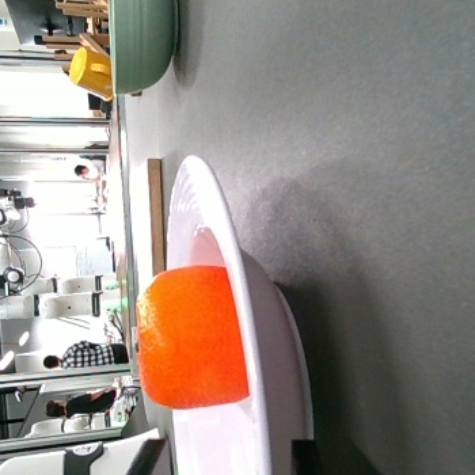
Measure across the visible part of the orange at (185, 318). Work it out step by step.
True size ≈ 5.9 cm
Edge pixels: (178, 269), (198, 406)
Apparent size = sqrt((198 - 178)^2 + (406 - 269)^2) = 138 px
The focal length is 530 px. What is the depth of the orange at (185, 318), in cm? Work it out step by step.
Depth = focal length * true size / apparent size = 530 * 5.9 / 138 = 22.7 cm
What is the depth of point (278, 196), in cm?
22.2
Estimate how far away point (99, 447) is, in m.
0.78
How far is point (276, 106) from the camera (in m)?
0.22
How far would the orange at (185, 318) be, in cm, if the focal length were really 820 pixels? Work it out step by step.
Depth = focal length * true size / apparent size = 820 * 5.9 / 138 = 35.1 cm
